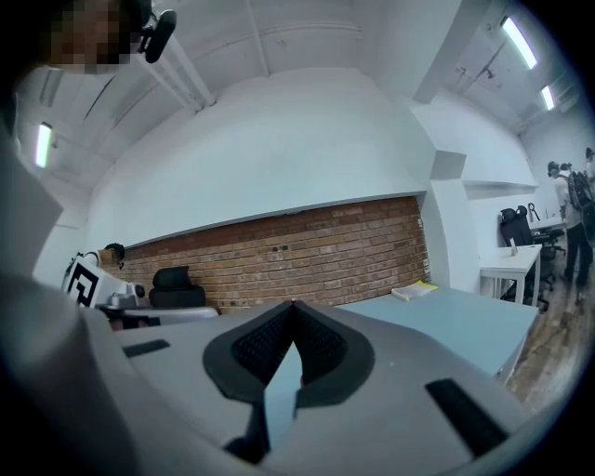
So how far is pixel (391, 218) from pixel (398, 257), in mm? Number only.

293

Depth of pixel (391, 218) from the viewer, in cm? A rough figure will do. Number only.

91

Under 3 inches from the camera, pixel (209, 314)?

No.

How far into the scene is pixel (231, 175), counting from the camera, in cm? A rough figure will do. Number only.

90

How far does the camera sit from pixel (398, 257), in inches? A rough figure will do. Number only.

34

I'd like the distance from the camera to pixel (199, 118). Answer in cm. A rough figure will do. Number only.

105

